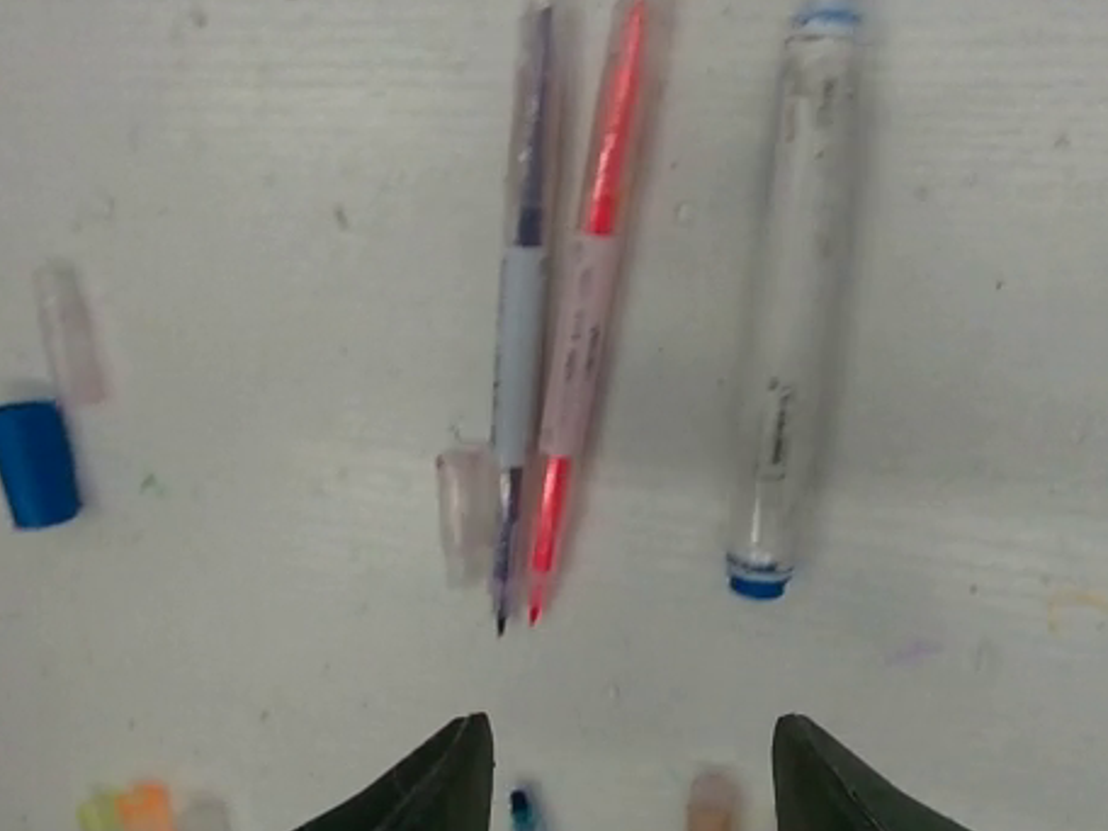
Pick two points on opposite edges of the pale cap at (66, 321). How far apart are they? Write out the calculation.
Real size ≈ 3.6 cm
Opposite edges: (54, 260), (84, 407)
Size in pixels = √((84 - 54)² + (407 - 260)²) = 150 px
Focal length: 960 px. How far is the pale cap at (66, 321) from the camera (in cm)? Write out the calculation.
Distance from the camera = focal length · real size / size in pixels = 960 · 3.6 / 150 = 23.0 cm
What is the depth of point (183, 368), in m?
0.231
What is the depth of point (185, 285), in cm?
22.4
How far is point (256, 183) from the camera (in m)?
0.212
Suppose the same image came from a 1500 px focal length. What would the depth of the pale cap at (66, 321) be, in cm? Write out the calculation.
Distance from the camera = focal length · real size / size in pixels = 1500 · 3.6 / 150 = 36.0 cm
